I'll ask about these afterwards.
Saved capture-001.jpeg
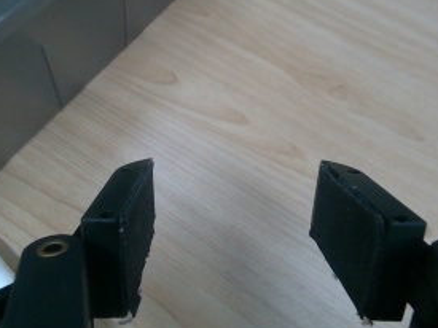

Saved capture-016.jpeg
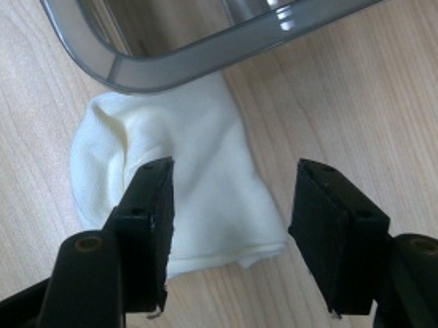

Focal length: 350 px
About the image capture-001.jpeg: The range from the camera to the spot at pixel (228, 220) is 0.176 meters.
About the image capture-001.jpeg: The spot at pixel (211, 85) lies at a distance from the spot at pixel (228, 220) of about 0.088 meters.
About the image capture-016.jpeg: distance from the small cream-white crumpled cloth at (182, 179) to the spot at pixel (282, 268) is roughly 0.079 meters
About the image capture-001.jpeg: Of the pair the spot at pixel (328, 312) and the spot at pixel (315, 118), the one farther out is the spot at pixel (315, 118).
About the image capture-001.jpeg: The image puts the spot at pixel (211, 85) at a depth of 0.216 meters.
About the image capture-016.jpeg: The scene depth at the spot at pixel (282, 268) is 0.188 meters.
